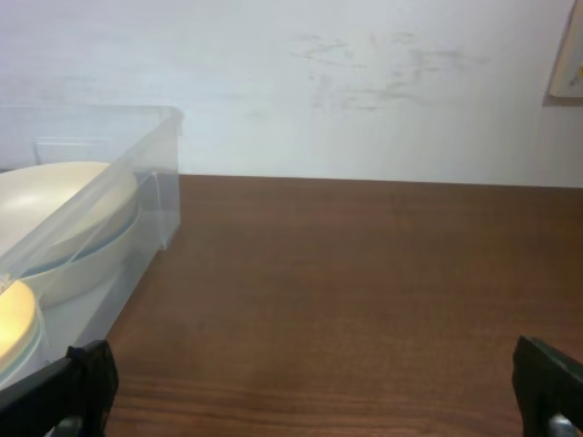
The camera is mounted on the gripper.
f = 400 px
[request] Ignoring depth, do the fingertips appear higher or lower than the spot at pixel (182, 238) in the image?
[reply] In the image, the fingertips appear lower than the spot at pixel (182, 238).
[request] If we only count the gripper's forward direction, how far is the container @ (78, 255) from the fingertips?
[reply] Depth-wise, along the approach, the container @ (78, 255) lies in front of the fingers by 7.2 in.
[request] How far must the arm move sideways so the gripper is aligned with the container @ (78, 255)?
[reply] Measured left/right from the fingertips, the container @ (78, 255) sits 6.8 in left.
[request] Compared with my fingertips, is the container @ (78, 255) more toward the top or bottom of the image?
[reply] The container @ (78, 255) is nearer the top of the image than the fingertips.
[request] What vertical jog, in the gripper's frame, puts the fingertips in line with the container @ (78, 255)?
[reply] The up/down offset of the container @ (78, 255) from the tool axis, in gripper coordinates, is 3.1 in down.
